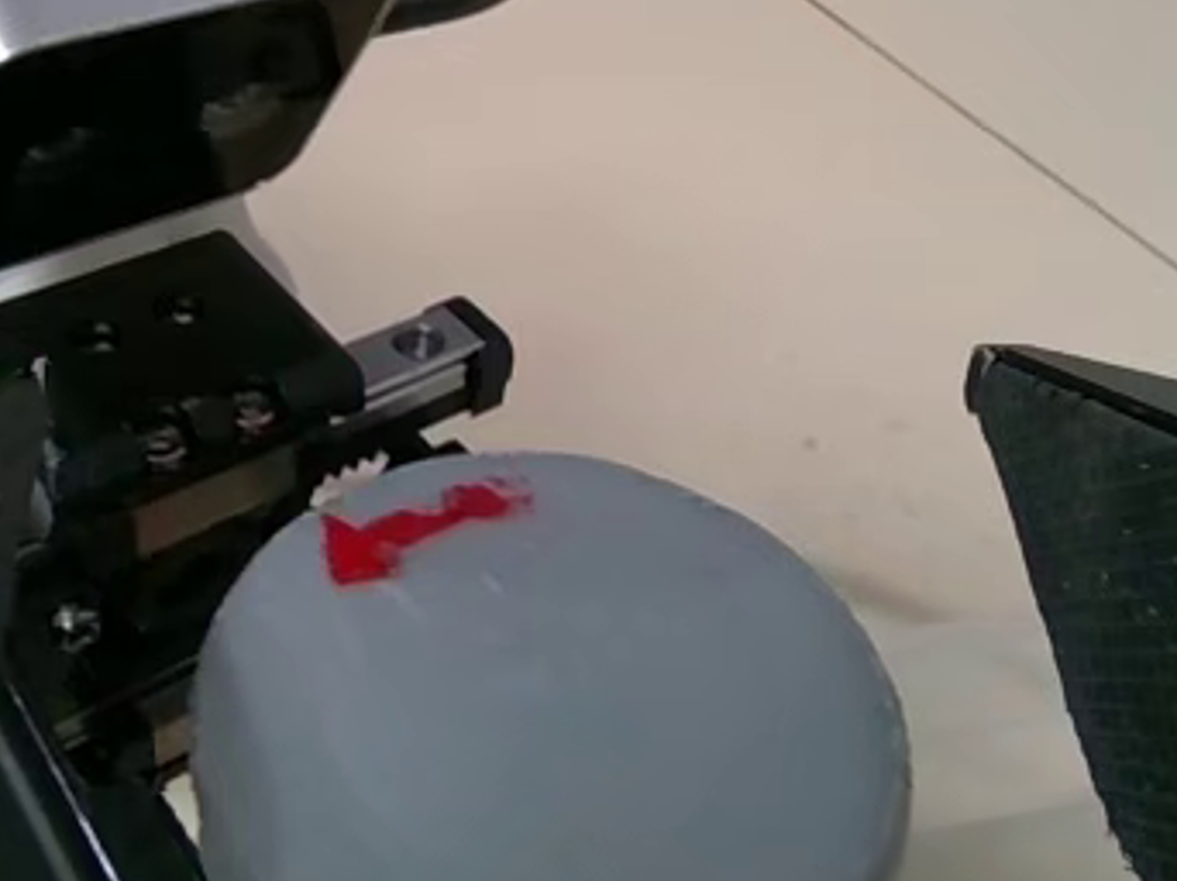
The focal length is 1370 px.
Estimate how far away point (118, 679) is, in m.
0.130
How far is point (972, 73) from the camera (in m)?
0.450
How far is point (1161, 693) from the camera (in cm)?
7.8
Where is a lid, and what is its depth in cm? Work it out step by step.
Location: (552, 748)
Endpoints: (197, 786), (910, 786)
Size in pixels = 910 - 197 = 713 px
Actual size ≈ 4.4 cm
Distance from the camera = focal length · actual size / size in pixels = 1370 · 4.4 / 713 = 8.5 cm
